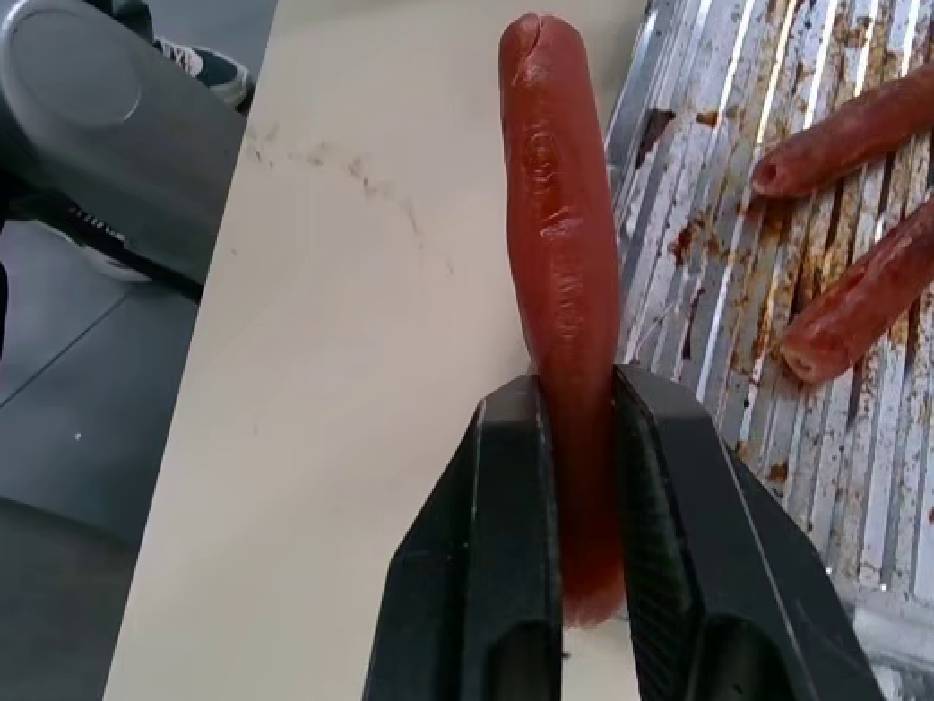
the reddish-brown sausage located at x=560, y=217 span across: 12 millimetres
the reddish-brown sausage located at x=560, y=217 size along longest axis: 84 millimetres
